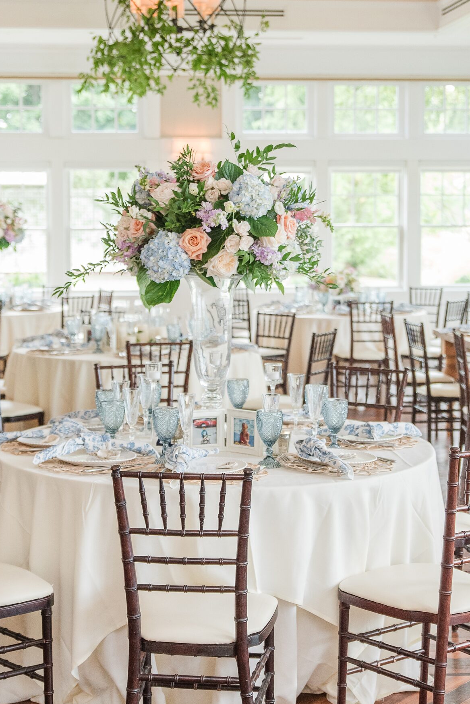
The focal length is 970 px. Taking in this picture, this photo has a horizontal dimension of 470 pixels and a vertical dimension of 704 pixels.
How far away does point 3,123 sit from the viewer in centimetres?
1174

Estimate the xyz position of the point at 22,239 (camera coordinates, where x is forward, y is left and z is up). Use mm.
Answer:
(9399, 2066, 1090)

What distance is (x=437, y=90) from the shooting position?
40.1 feet

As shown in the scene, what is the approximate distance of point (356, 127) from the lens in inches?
479

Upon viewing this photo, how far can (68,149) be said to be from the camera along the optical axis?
1177cm

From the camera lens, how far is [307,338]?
8969 mm

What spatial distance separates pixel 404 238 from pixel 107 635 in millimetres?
9844

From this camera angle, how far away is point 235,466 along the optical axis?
10.8 feet

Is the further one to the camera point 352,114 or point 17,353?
point 352,114

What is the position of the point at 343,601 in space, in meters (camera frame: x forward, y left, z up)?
(3.12, -0.34, -0.79)

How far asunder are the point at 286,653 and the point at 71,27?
26.1ft

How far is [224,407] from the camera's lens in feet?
13.2

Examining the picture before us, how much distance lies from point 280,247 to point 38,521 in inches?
53.5

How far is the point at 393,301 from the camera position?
11662 mm

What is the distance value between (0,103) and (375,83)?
4586 mm

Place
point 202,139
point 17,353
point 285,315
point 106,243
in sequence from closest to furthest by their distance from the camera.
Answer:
point 106,243 → point 17,353 → point 285,315 → point 202,139

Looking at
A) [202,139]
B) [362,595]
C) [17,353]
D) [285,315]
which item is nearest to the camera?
[362,595]

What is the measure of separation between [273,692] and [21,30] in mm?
8360

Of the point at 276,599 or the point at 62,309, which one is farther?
the point at 62,309

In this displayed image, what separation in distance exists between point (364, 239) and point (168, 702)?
382 inches

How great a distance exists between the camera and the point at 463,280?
1256 cm

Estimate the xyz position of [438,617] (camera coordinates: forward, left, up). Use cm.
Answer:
(290, -60, -78)

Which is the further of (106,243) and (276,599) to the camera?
(106,243)
